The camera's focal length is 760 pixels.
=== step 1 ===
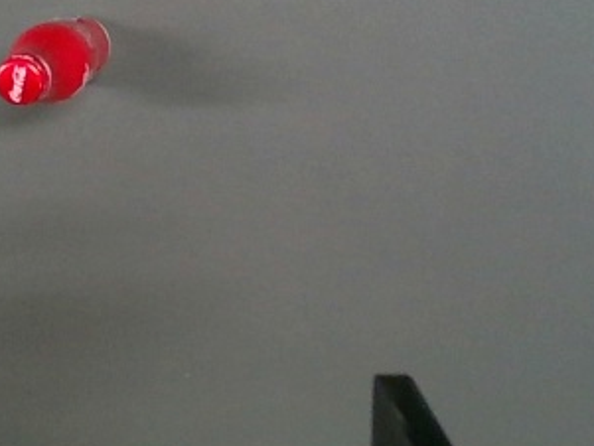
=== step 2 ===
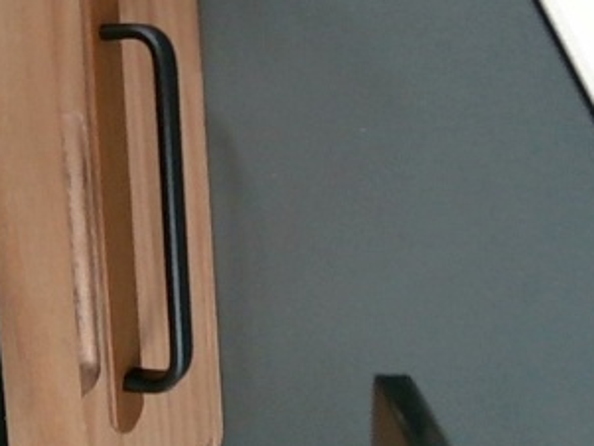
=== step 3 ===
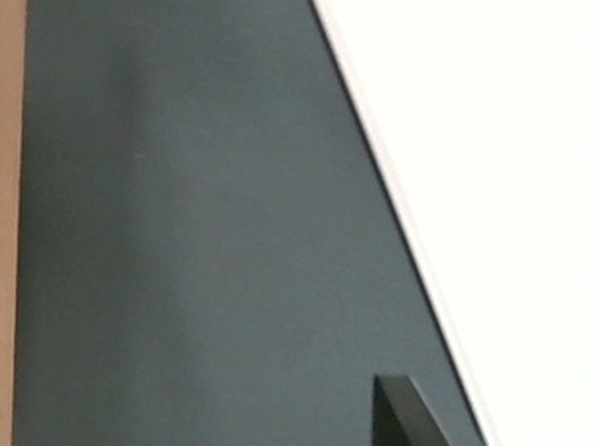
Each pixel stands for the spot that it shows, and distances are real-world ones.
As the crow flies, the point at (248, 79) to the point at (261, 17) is 1.3 inches.
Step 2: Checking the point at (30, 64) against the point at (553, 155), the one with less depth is the point at (30, 64).
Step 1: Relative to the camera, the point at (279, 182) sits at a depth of 24.9 inches.
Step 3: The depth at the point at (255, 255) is 15.4 inches.
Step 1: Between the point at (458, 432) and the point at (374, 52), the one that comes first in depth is the point at (374, 52).
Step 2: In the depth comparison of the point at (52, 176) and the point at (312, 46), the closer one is the point at (52, 176).
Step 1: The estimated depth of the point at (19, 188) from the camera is 23.8 inches.
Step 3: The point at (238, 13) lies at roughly 14.7 inches from the camera.
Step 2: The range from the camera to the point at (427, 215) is 17.6 inches.
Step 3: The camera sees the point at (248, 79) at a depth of 14.9 inches.
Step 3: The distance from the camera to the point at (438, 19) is 14.2 inches.
